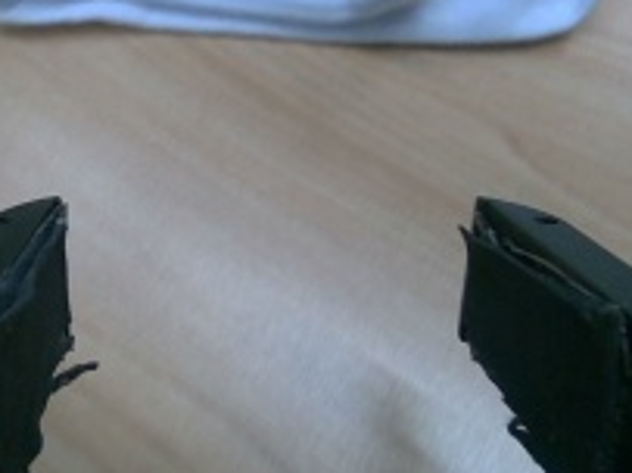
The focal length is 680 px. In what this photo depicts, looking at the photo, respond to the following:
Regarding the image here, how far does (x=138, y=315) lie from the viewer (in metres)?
0.158

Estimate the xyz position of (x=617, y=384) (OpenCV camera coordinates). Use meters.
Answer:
(0.030, 0.015, 0.074)

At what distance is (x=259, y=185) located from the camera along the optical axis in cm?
17.3

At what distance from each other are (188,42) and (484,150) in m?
0.087

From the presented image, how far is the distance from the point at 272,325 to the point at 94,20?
10.9 centimetres

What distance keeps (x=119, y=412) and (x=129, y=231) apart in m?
0.045

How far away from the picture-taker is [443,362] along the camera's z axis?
15.7cm

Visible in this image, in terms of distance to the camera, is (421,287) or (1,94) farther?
(1,94)

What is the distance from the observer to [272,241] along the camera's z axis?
0.167 m

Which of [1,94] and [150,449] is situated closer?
[150,449]

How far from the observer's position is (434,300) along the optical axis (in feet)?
0.532

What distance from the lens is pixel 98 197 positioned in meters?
0.171

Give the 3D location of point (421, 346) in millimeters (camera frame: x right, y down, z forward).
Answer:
(23, 24, 158)

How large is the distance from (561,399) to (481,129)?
0.110 m

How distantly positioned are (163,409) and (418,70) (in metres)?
0.111

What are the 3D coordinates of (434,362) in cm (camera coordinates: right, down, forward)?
(2.5, 2.8, 15.6)

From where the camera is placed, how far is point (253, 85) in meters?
0.186

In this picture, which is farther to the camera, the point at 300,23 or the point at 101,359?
the point at 300,23

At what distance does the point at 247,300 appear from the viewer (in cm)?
16.1

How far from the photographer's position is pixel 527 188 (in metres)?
0.175
